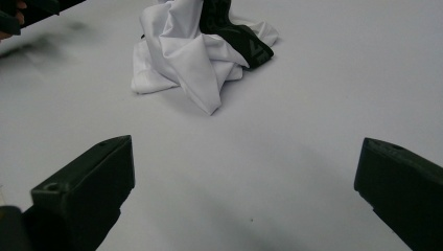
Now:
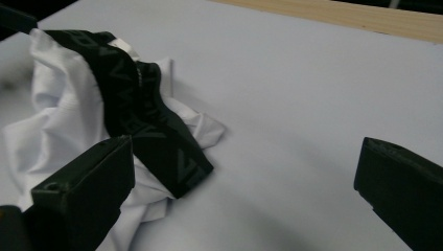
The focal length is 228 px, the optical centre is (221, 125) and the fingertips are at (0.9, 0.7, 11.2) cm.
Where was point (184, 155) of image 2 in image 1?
[254, 42]
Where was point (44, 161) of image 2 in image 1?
[169, 30]
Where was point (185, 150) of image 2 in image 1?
[254, 40]
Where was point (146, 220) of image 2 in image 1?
[229, 78]
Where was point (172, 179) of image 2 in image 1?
[248, 53]
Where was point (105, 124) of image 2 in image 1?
[199, 22]
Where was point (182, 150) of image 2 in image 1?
[252, 40]
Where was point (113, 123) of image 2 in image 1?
[202, 24]
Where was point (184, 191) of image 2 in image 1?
[254, 65]
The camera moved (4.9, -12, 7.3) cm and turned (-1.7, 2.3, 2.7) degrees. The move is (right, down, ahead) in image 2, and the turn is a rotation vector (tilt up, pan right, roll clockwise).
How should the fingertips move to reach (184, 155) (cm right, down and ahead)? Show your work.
Same point in image 1: (254, 42)
Lens distortion: small
With the camera's turn undone = (254, 42) rotated by (1.7, -2.3, -2.7) degrees = (241, 33)
Disparity in y = 33 - 155 = -122 px
Pixels from centre = 33 - 125 = -92 px
Depth = (focal length * move down - pixels from centre * move ahead) / disparity = (228 * (-12) - (-92) * 7.3) / (-122) = (-2736 - (-671.6)) / (-122) = -2064.4 / (-122) = 16.9 cm
Right of the camera = (x - centre x) * depth / focal length = (184 - 221) * 16.9 / 228 = -2.7 cm
Down from the camera = (y - centre y) * depth / focal length = (155 - 125) * 16.9 / 228 = 2.2 cm
From the fingertips = (right, down, depth) - fingertips = (-2.7, 2.2, 16.9) - (0.9, 0.7, 11.2) = (-3.6, 1.5, 5.7) cm
Would closing now pinch that exact spot? no
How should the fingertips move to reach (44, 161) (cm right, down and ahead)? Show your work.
Same point in image 1: (169, 30)
Lens distortion: small
With the camera's turn undone = (169, 30) rotated by (1.7, -2.3, -2.7) degrees = (154, 24)
Disparity in y = 24 - 161 = -137 px
Pixels from centre = 24 - 125 = -101 px
Depth = (focal length * move down - pixels from centre * move ahead) / disparity = (228 * (-12) - (-101) * 7.3) / (-137) = (-2736 - (-737.3)) / (-137) = -1998.7 / (-137) = 14.6 cm
Right of the camera: about -11.5 cm
Down from the camera: about 2.3 cm
From the fingertips = (right, down, depth) - fingertips = (-11.5, 2.3, 14.6) - (0.9, 0.7, 11.2) = (-12.4, 1.6, 3.4) cm
Would closing now pinch that exact spot? no
